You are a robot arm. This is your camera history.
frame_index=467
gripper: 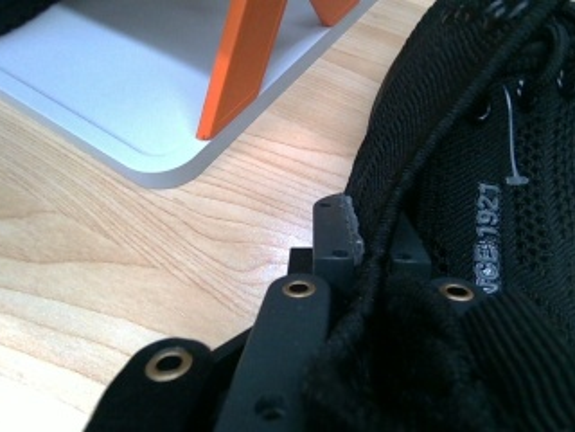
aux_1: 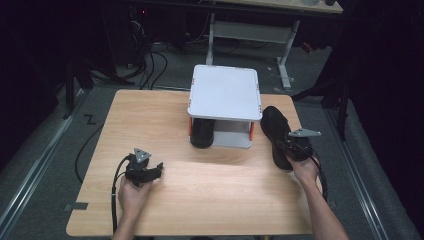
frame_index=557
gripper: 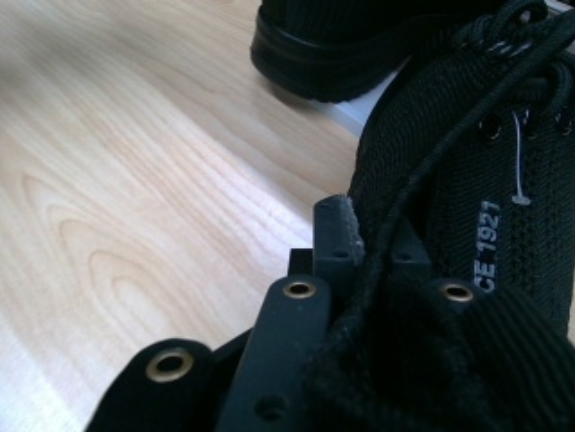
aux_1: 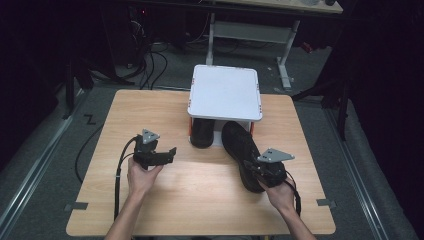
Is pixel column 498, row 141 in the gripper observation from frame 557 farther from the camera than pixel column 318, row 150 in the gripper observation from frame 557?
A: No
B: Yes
A
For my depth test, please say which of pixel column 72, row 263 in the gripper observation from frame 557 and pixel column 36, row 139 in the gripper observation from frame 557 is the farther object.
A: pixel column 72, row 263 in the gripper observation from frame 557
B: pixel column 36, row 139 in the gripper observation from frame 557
B
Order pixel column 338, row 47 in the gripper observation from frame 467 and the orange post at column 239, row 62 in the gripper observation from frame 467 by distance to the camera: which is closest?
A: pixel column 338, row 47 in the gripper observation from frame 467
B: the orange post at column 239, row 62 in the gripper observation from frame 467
B
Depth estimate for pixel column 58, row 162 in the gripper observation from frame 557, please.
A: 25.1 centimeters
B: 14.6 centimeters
A
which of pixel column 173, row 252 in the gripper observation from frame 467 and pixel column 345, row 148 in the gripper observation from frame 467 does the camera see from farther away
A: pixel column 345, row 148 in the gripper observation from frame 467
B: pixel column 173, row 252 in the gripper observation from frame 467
A
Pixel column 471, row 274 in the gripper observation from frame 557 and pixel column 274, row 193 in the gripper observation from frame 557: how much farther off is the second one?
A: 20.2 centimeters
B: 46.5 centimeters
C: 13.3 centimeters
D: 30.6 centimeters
C
